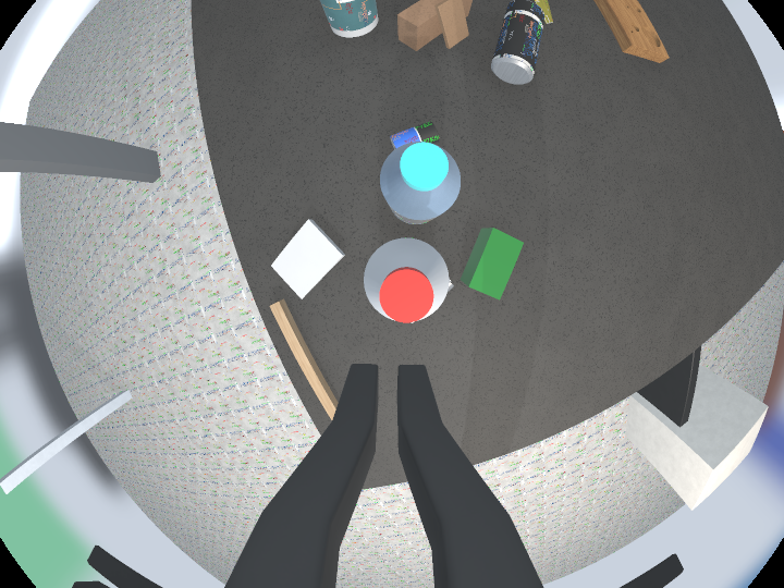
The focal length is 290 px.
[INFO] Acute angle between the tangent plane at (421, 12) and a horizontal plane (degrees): 0
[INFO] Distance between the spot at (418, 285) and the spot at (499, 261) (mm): 158
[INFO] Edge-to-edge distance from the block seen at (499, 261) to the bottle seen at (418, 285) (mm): 35
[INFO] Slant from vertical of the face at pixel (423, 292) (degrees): 90
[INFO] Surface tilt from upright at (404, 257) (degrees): 28
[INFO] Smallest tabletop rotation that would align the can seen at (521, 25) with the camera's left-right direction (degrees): 72
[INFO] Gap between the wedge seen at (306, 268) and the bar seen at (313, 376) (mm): 18
